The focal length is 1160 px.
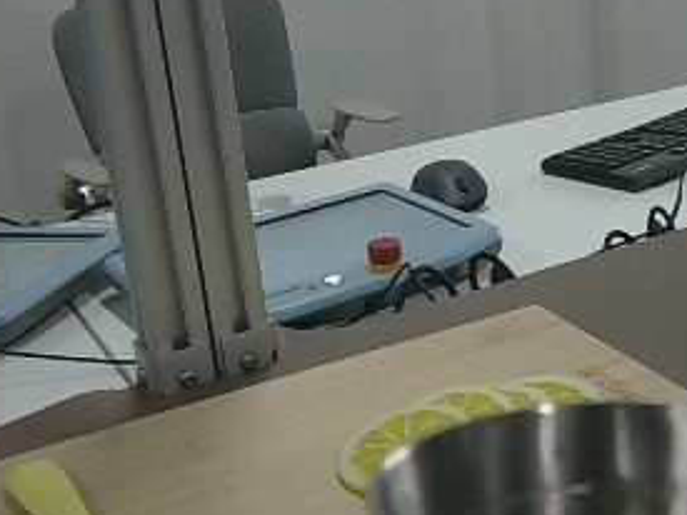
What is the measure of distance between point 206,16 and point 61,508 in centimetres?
23.5

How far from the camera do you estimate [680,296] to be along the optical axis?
66.4 centimetres

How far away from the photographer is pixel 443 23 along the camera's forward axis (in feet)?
9.32

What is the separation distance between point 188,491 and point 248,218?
0.526 ft

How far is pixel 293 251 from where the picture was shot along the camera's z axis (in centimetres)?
103.9

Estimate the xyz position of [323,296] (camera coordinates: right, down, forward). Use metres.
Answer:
(-0.015, 0.031, 0.931)

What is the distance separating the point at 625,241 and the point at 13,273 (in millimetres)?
529

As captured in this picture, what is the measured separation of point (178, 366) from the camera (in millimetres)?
605

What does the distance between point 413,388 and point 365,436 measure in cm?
5.7

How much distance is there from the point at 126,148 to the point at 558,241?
0.59 meters

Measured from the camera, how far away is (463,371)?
1.856 ft

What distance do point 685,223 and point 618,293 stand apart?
432mm

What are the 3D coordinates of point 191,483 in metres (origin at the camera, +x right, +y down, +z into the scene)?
(-0.062, 0.094, 0.498)

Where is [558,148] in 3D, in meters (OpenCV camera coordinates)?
(0.255, -0.130, 1.367)

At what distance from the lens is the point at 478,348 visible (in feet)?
1.93

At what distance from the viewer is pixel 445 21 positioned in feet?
9.31

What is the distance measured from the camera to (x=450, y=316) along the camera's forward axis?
2.216ft

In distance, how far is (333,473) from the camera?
492 millimetres
